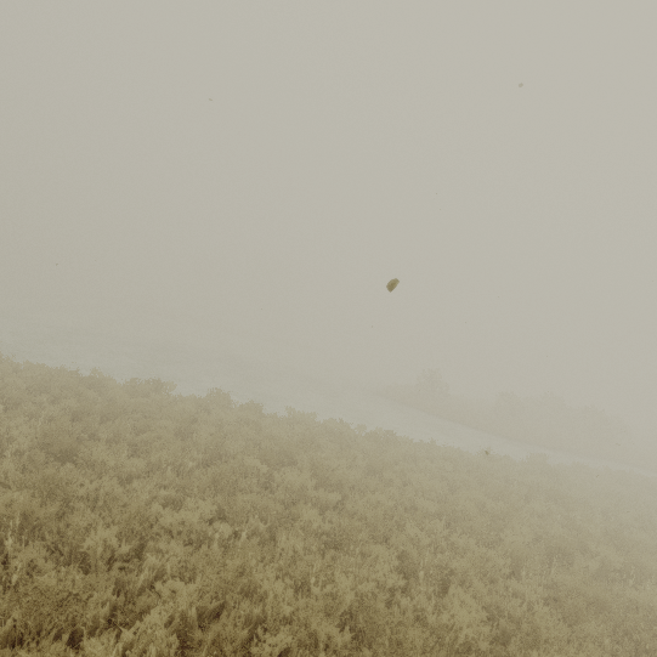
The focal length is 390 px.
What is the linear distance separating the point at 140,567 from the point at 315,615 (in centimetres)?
241

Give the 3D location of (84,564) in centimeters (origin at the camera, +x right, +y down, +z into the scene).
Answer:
(-300, 292, 469)

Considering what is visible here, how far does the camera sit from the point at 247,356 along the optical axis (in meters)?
34.8

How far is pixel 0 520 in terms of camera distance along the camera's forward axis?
15.0 feet

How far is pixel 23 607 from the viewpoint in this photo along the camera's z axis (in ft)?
11.7

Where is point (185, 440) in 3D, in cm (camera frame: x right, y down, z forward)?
(-359, 284, 967)

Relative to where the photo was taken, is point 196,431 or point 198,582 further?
point 196,431

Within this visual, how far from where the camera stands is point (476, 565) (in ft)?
20.3

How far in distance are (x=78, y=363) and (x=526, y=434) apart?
25605 millimetres

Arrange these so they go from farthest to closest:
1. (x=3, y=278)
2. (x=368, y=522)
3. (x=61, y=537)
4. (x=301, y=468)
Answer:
(x=3, y=278)
(x=301, y=468)
(x=368, y=522)
(x=61, y=537)

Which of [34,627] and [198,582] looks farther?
[198,582]

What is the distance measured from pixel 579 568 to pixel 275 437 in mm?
7150

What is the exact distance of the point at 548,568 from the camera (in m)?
7.16

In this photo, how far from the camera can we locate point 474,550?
7.27 m

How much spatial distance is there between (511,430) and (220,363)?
19.7 meters

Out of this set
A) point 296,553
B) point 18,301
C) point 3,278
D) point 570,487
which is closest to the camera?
point 296,553

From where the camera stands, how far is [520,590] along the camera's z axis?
616cm

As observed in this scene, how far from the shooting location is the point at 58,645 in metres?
2.94

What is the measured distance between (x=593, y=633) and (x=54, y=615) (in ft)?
22.2

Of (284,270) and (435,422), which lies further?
(284,270)
